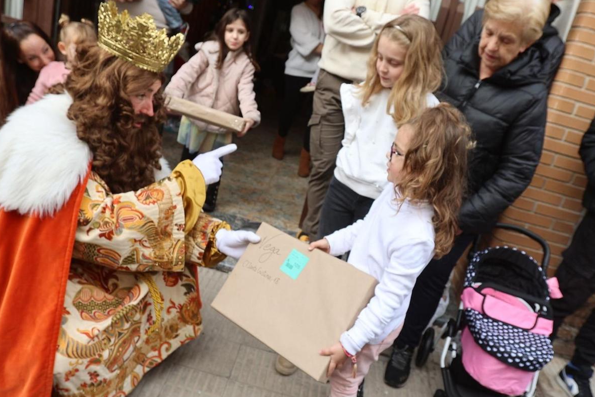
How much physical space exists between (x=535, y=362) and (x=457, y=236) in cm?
74

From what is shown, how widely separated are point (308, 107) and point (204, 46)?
9.42 ft

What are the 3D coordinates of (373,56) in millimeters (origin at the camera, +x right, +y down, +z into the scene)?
(376, -694, 2473)

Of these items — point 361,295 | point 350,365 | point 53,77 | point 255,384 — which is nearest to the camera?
point 361,295

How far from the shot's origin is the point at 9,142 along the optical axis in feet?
6.33

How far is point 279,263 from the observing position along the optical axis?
82.0 inches

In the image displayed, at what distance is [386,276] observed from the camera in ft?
6.52

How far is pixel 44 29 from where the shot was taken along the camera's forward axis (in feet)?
13.3

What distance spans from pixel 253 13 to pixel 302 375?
8567 millimetres

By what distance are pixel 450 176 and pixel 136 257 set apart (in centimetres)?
130

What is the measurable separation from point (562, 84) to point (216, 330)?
8.51ft

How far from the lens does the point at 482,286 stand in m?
2.61

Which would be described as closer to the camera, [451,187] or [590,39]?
[451,187]

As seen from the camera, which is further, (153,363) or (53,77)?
(53,77)

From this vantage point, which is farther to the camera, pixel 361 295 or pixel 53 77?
pixel 53 77

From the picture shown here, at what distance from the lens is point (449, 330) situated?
2590 mm

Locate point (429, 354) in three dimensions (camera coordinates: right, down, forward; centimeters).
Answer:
(83, 97, 315)

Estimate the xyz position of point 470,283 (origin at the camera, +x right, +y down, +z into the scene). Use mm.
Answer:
(907, 443, 2633)

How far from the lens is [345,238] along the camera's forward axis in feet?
7.69

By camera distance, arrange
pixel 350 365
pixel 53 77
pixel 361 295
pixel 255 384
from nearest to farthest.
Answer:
pixel 361 295, pixel 350 365, pixel 255 384, pixel 53 77

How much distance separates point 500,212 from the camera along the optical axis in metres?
2.69

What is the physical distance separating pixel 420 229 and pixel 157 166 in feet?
4.07

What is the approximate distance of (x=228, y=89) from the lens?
3.83 metres
